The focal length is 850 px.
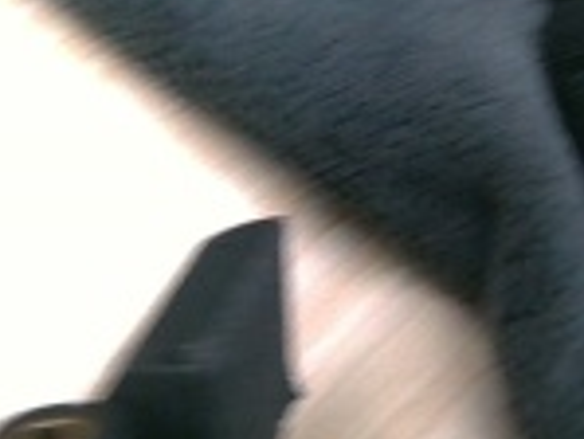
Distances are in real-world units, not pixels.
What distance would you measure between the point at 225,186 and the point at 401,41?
3.6cm

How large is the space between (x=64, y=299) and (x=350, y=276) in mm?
41

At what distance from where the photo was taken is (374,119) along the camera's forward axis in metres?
0.126

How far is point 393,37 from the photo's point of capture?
133mm

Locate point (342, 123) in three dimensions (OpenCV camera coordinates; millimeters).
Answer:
(8, -14, 127)

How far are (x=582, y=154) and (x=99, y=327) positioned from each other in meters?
0.074

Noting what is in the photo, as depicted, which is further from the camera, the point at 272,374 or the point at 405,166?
the point at 405,166

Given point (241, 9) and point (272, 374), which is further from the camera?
point (241, 9)

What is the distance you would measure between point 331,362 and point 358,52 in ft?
0.156

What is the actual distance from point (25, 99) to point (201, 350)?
3.34 inches

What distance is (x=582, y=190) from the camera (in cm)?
11.9

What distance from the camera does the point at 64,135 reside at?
0.458 feet

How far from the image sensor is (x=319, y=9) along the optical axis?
0.448 ft

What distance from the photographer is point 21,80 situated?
14.5 cm

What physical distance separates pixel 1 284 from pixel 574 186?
0.083 m

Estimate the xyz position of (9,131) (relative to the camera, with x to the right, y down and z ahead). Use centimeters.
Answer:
(-4.3, -1.4, 14.1)

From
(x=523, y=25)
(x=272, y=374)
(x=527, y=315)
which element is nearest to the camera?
(x=272, y=374)

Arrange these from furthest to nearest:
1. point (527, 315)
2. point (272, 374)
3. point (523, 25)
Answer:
point (523, 25)
point (527, 315)
point (272, 374)

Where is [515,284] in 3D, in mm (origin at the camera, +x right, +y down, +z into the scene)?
(31, 9, 113)

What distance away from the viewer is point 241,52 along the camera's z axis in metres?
0.132

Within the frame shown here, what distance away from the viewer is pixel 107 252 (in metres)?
0.130

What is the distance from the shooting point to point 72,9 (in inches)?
5.90
